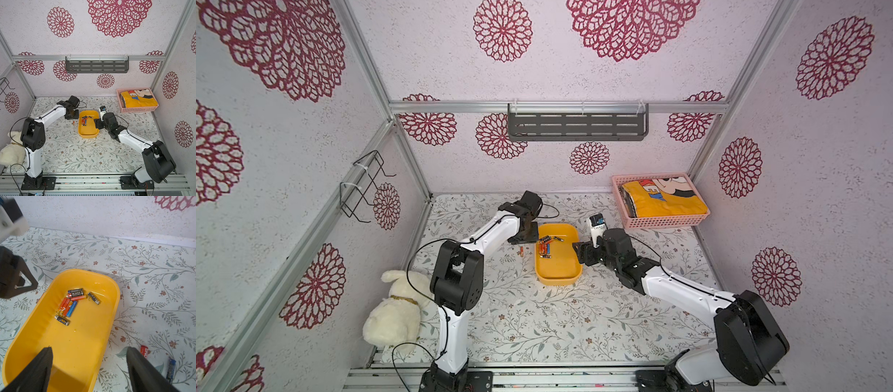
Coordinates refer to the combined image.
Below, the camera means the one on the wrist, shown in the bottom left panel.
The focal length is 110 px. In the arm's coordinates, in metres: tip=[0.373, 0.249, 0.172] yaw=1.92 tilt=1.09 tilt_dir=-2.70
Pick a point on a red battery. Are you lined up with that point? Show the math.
Red battery: pixel (144, 349)
Where the gripper would land if lowered straight down: (100, 364)
Gap right in the image ≈ 0.083 m
Gap up in the image ≈ 0.026 m
Image right, in the arm's axes = (cos(yaw), sin(yaw)) = (cos(1.92), sin(1.92)) = (-0.342, 0.940)
Image up, in the arm's axes = (-sin(yaw), cos(yaw)) = (-0.940, -0.342)
Move = gap right × image right + gap up × image up = 0.083 × (-0.342, 0.940) + 0.026 × (-0.940, -0.342) = (-0.053, 0.069) m
Goal = tip + move = (0.373, 0.249) + (-0.053, 0.069) = (0.320, 0.318) m
Length of the move = √((-0.053)² + 0.069²) = 0.087 m
Lined up (within 0.02 m)? 0.087 ≥ 0.02, so no
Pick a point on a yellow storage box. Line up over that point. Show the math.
Yellow storage box: pixel (116, 297)
Where the gripper would land if lowered straight down: (100, 364)
Gap right in the image ≈ 0.040 m
Gap up in the image ≈ 0.114 m
Image right, in the arm's axes = (cos(yaw), sin(yaw)) = (cos(1.92), sin(1.92)) = (-0.342, 0.940)
Image up, in the arm's axes = (-sin(yaw), cos(yaw)) = (-0.940, -0.342)
Move = gap right × image right + gap up × image up = 0.040 × (-0.342, 0.940) + 0.114 × (-0.940, -0.342) = (-0.121, -0.001) m
Goal = tip + move = (0.373, 0.249) + (-0.121, -0.001) = (0.252, 0.248) m
Length of the move = √((-0.121)² + (-0.001)²) = 0.121 m
Already lined up (within 0.02 m)? 0.121 ≥ 0.02, so no
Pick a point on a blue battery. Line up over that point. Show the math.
Blue battery: pixel (171, 367)
Where the gripper would land if lowered straight down: (100, 364)
Gap right in the image ≈ 0.124 m
Gap up in the image ≈ -0.002 m
Image right, in the arm's axes = (cos(yaw), sin(yaw)) = (cos(1.92), sin(1.92)) = (-0.342, 0.940)
Image up, in the arm's axes = (-sin(yaw), cos(yaw)) = (-0.940, -0.342)
Move = gap right × image right + gap up × image up = 0.124 × (-0.342, 0.940) + (-0.002) × (-0.940, -0.342) = (-0.041, 0.117) m
Goal = tip + move = (0.373, 0.249) + (-0.041, 0.117) = (0.332, 0.366) m
Length of the move = √((-0.041)² + 0.117²) = 0.124 m
Already lined up (within 0.02 m)? 0.124 ≥ 0.02, so no
